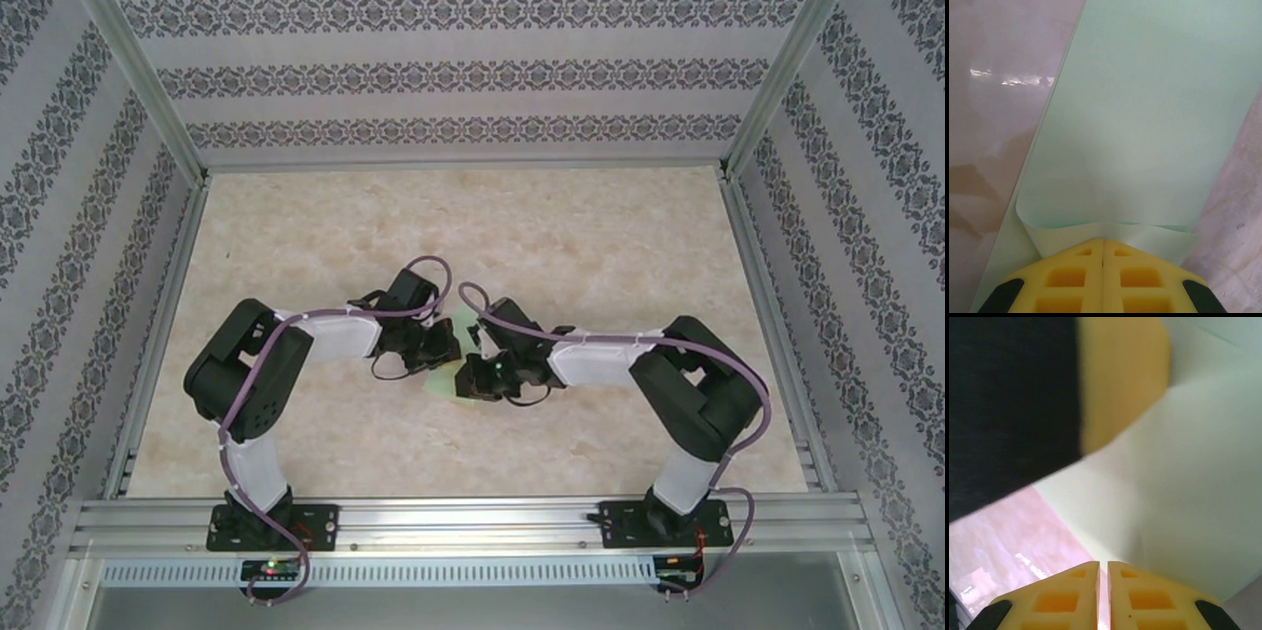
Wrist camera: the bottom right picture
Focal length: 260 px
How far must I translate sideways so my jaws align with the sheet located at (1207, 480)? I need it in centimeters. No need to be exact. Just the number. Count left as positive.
-3
